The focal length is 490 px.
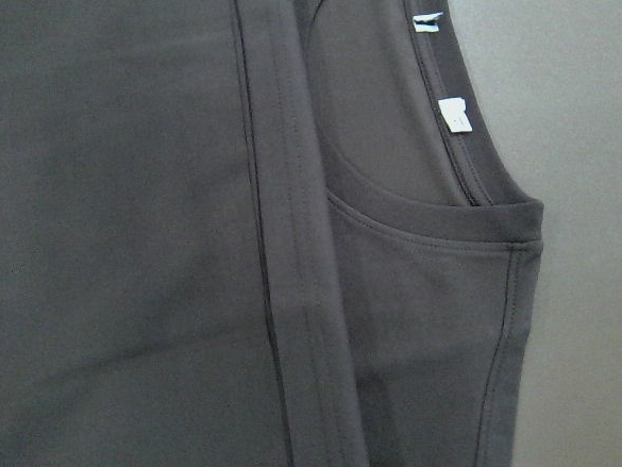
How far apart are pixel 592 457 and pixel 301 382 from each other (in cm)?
12.9

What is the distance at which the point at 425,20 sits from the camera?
256mm

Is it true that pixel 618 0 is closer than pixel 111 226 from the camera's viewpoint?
No

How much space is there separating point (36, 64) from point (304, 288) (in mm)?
181

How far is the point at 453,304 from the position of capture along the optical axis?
0.22 meters

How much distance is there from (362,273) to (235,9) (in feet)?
0.51

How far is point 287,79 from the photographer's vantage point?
24.9 centimetres

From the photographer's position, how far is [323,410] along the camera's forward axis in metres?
0.21

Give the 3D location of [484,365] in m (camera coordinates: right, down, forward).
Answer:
(0.077, 0.058, 0.215)

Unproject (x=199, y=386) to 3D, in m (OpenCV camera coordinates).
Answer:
(-0.049, 0.067, 0.216)

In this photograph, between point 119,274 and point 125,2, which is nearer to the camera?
point 119,274

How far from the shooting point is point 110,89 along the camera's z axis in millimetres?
251

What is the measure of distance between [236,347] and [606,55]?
23.8 cm

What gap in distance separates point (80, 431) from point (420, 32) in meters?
0.25

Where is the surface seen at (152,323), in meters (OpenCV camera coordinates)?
(-0.071, 0.041, 0.222)

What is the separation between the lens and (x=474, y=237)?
0.751ft

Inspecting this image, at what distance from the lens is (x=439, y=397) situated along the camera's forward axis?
0.21 meters

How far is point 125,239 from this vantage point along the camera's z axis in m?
0.23

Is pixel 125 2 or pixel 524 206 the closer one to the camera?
pixel 524 206

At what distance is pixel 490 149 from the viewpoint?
0.788 ft

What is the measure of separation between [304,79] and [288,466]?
0.596 ft
